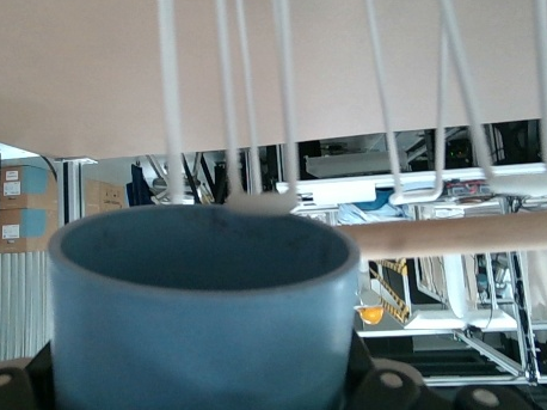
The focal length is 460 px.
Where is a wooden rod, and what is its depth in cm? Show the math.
Pixel: (474, 233)
Opposite edges: (478, 216), (480, 252)
Span in pixels = √((480 - 478)² + (252 - 216)²) = 36 px
Real span ≈ 1.3 cm
Depth = focal length · real span / span in pixels = 460 · 1.3 / 36 = 16.6 cm
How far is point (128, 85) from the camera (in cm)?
50.2
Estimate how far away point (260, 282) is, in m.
0.14
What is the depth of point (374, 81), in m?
0.54
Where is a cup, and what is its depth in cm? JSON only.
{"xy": [201, 330], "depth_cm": 8.2}
